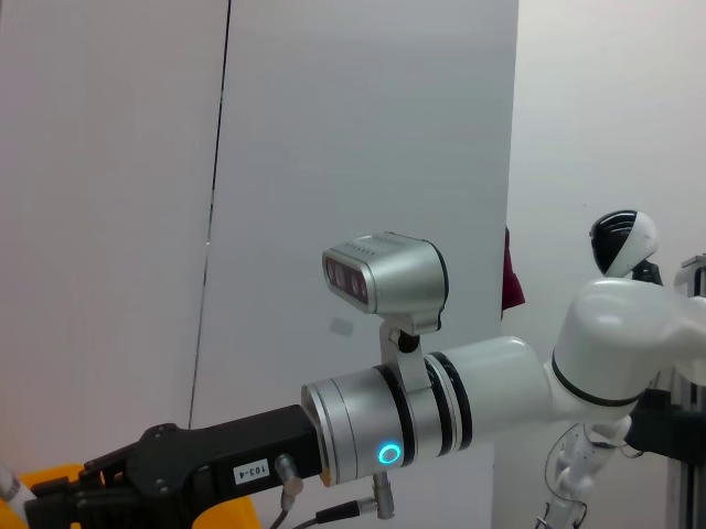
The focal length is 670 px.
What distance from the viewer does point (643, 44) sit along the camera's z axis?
2.486 m

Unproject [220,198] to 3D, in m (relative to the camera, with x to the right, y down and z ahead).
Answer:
(-0.173, -0.095, 0.927)

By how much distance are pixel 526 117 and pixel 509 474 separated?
1292mm

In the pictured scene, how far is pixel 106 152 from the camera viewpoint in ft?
2.292

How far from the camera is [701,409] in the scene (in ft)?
6.590

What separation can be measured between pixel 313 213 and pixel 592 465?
1.310 m

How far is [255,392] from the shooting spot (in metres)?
0.892

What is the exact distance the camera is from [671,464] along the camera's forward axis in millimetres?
2014

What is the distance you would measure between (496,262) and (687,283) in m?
1.468

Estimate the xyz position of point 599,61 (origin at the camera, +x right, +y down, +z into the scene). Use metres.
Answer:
(0.929, -0.757, 2.484)

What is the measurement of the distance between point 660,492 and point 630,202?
3.295ft

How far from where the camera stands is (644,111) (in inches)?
96.87

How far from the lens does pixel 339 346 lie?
2.894 ft

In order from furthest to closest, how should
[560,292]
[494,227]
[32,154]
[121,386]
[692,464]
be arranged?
[560,292]
[692,464]
[494,227]
[121,386]
[32,154]

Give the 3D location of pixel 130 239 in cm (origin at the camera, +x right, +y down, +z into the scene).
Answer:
(-23.7, -3.1, 74.6)

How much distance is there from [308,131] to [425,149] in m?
0.161

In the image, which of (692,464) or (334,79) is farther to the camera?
(692,464)

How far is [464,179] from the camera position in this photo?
88.2 centimetres

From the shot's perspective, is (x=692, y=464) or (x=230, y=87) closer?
(x=230, y=87)

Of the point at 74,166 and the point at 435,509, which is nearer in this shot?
the point at 74,166

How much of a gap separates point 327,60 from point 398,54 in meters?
0.098

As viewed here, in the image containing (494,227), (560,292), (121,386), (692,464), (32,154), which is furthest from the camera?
(560,292)

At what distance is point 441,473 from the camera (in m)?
0.842
